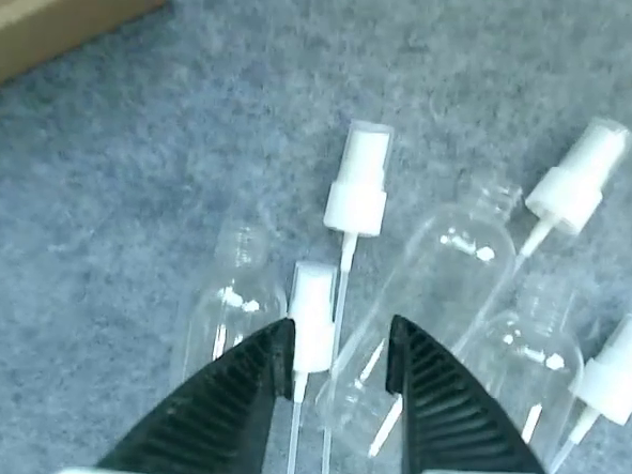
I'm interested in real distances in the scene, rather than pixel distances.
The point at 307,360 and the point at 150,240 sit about eight centimetres from each other.
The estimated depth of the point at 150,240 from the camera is twenty-one centimetres.
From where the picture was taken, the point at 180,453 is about eight centimetres away.
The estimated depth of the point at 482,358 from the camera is twenty-one centimetres.
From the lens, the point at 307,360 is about nineteen centimetres away.
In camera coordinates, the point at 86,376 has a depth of twenty-two centimetres.
